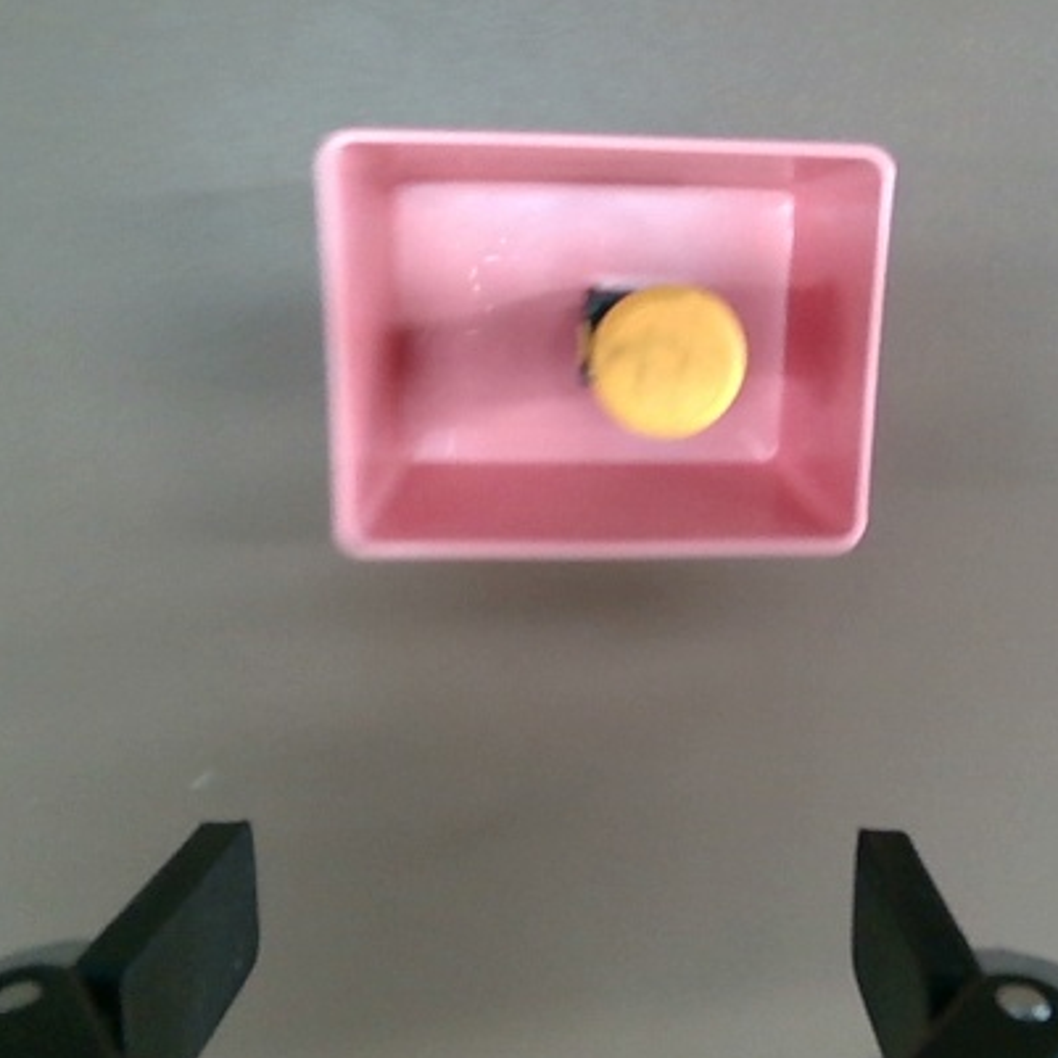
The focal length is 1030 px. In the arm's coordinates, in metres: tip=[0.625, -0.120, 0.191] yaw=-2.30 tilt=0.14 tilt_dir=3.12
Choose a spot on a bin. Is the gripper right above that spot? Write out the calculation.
Bin: pixel (573, 513)
Spot straight below the gripper: (542, 534)
Error right in the image ≈ 0.010 m
Error up in the image ≈ 0.019 m
Image right, in the arm's axes = (cos(yaw), sin(yaw)) = (cos(-2.30), sin(-2.30)) = (-0.666, -0.746)
Image up, in the arm's axes = (-sin(yaw), cos(yaw)) = (0.746, -0.666)
Move = error right × image right + error up × image up = 0.010 × (-0.666, -0.746) + 0.019 × (0.746, -0.666) = (0.008, -0.020) m
Goal = tip + move = (0.625, -0.120) + (0.008, -0.020) = (0.633, -0.140) m
Distance to move = √(0.008² + (-0.020)²) = 0.022 m
Lined up (within 0.02 m)? 0.022 ≥ 0.02, so no
